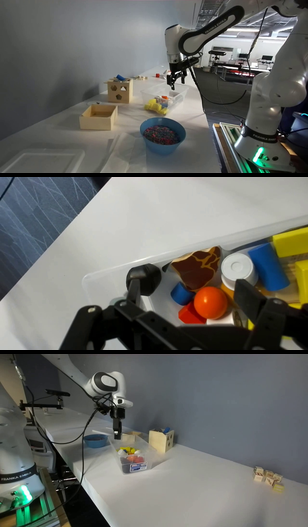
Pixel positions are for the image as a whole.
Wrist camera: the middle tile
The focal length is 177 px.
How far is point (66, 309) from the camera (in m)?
0.456
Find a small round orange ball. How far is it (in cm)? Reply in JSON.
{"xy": [210, 303], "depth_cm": 26.2}
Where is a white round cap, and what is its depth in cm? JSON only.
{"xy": [238, 269], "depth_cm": 22.3}
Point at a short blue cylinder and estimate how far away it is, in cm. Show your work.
Position in the image: (181, 294)
Opposite edges: (173, 288), (190, 301)
Span in the image = √((190 − 173)² + (301 − 288)²) = 21 px
Real span ≈ 3.5 cm
Distance from the camera = focal length × real span / span in the image = 177 × 3.5 / 21 = 29.5 cm
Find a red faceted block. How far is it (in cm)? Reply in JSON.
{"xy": [190, 315], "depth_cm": 29.2}
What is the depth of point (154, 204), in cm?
29.2
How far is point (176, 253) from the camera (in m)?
0.303
